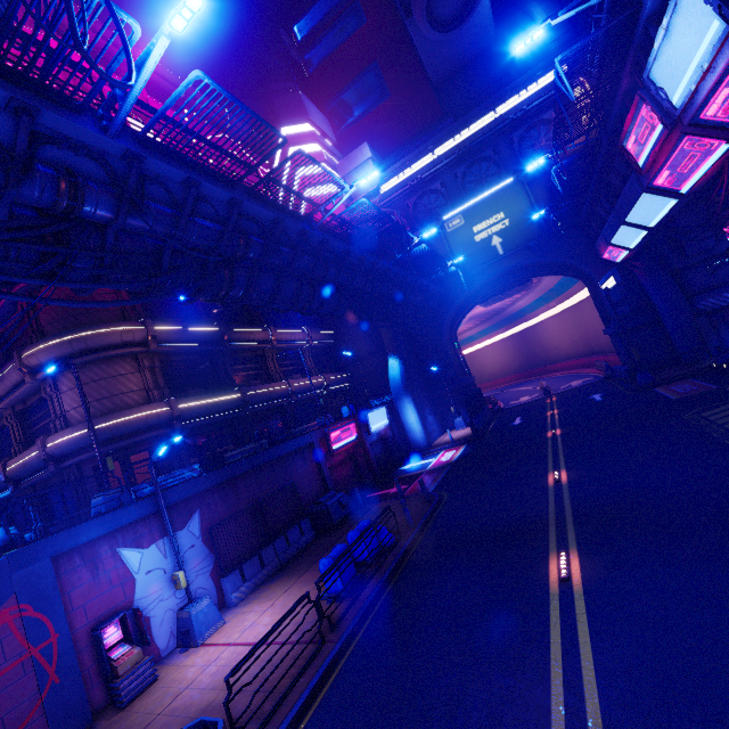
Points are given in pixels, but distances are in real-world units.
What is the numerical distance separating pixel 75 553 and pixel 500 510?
13.3 metres

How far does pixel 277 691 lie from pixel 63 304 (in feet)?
30.6

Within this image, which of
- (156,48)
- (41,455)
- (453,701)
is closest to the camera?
(453,701)

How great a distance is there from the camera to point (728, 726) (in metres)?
4.45

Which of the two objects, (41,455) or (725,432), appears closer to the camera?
(725,432)

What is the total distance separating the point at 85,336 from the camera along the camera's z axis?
18188 mm

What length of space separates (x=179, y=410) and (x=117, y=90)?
15652mm

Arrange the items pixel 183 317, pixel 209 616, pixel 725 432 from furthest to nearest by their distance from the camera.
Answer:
pixel 183 317
pixel 725 432
pixel 209 616

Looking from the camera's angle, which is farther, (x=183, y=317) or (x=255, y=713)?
(x=183, y=317)

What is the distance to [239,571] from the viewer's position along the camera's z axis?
13.6 meters

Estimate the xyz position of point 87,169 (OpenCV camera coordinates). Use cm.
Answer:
(-628, -443, 826)

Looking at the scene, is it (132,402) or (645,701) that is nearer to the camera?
(645,701)

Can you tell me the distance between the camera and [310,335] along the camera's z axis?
33594 millimetres

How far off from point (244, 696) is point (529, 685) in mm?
6018

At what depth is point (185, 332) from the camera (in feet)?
72.5

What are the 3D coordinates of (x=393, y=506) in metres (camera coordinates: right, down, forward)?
(1.40, 6.83, 17.56)

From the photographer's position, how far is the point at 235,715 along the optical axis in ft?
24.5

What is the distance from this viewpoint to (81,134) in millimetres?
7391

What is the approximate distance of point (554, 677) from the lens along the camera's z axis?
5.93 metres

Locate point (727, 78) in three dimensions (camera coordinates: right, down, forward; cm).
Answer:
(869, -686, 873)

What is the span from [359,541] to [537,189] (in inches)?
1216

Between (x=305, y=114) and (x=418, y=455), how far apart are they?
38.0 metres

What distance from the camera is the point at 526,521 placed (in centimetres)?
1155
